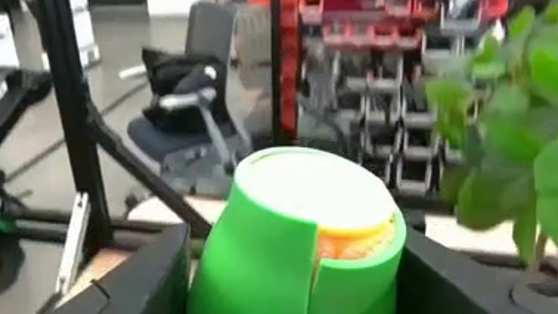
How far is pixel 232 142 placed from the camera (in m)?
2.273

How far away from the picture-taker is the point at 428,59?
207.7 centimetres

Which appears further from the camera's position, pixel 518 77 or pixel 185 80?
pixel 185 80

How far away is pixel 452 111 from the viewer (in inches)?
15.14

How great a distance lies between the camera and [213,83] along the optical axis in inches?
81.57

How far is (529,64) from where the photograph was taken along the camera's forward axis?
316mm

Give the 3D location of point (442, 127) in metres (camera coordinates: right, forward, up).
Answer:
(0.130, 0.397, 0.024)

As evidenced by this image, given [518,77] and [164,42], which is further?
[164,42]

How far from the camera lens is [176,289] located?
8.3 centimetres

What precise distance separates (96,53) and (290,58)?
2867 mm

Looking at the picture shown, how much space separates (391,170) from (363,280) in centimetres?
219.2

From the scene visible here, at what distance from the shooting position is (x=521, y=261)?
71.4 cm

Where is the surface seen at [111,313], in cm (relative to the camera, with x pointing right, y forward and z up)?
(-2.3, 6.2, -2.1)

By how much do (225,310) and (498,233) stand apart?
0.798m

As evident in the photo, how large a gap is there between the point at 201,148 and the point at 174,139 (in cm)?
12.3

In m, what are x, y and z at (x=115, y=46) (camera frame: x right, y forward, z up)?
(-1.694, 4.808, 1.147)

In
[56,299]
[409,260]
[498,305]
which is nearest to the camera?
[498,305]

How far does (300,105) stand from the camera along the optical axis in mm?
2513

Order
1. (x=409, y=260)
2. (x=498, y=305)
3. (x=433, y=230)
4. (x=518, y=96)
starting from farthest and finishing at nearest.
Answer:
(x=433, y=230) → (x=518, y=96) → (x=409, y=260) → (x=498, y=305)

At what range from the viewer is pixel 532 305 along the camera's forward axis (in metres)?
0.069

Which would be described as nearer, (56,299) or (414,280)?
(414,280)

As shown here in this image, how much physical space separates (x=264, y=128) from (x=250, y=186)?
8.633 feet

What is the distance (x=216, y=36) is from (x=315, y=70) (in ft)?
1.644
